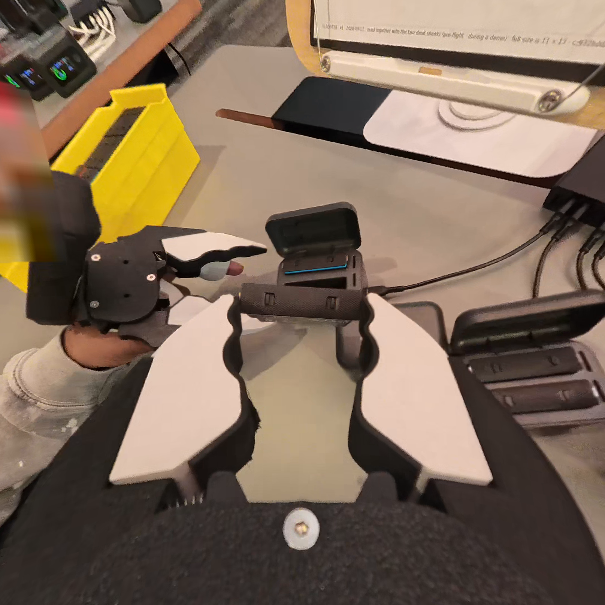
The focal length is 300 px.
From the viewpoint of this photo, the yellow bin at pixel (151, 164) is 39.8 cm away.
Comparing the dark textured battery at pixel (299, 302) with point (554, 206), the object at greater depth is point (554, 206).
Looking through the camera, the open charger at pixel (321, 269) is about 25.8 cm away.
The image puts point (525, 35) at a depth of 20.2 cm.
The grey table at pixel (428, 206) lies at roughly 31.8 cm from the camera.
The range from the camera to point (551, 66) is 20.0 cm.
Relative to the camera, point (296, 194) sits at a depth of 38.4 cm.
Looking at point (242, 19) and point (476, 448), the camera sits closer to point (476, 448).
